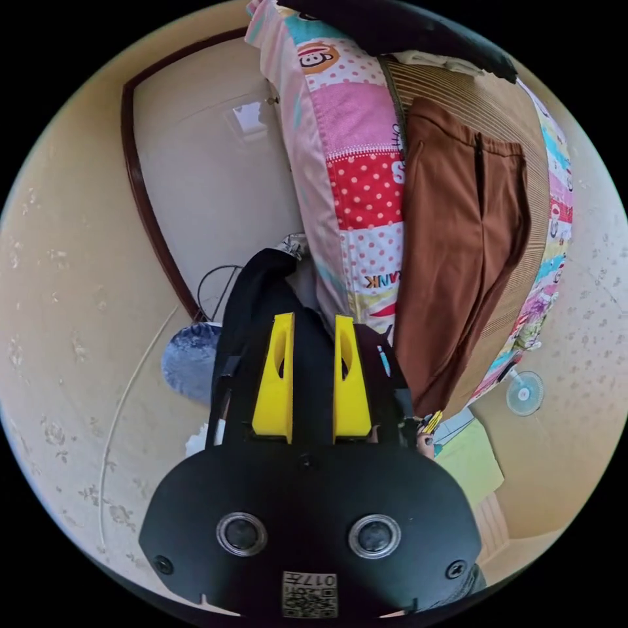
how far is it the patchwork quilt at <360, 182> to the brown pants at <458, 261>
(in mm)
Estimated: 261 millimetres.
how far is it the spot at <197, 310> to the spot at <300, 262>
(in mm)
Estimated: 743 millimetres.
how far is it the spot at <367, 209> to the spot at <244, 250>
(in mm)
Estimated: 830 millimetres.
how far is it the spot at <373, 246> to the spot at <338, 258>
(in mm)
Estimated: 82 millimetres.
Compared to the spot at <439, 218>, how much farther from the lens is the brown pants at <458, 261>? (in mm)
Close to 50 millimetres.
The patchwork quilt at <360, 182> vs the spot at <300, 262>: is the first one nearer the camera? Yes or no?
yes
